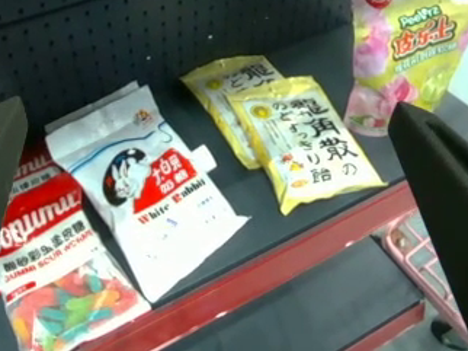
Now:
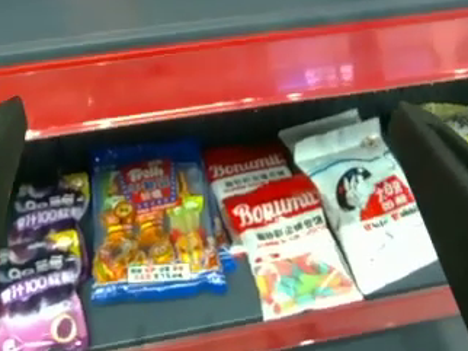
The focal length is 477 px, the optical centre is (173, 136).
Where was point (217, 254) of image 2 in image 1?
out of view
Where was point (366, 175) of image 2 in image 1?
[140, 156]
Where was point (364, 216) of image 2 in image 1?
[138, 206]
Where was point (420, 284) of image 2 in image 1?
[220, 269]
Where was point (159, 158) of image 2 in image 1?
out of view
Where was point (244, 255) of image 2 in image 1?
out of view
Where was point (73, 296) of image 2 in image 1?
out of view
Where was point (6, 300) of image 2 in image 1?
out of view
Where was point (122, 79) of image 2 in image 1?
out of view
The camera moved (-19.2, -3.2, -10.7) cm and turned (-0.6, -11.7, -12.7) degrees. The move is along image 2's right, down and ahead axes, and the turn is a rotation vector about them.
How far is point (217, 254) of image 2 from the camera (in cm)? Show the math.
Same point in image 1: out of view, so can't triangulate
Depth ≈ 57.8 cm
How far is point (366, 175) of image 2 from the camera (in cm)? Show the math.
Same point in image 1: (140, 156)
Lens distortion: small
With the camera's turn undone = (140, 156) rotated by (0.6, 11.7, 12.7) degrees = (234, 154)
Parallax in x = 234 − 366 = -132 px
Pixels from centre = 234 − 173 = 61 px
Depth = (focal length × move right − pixels from centre × move ahead) ÷ parallax = (477 × (-19.2) − 61 × (-10.7)) ÷ (-132) = (-9158.4 − (-652.7)) ÷ (-132) = -8505.7 ÷ (-132) = 64.4 cm
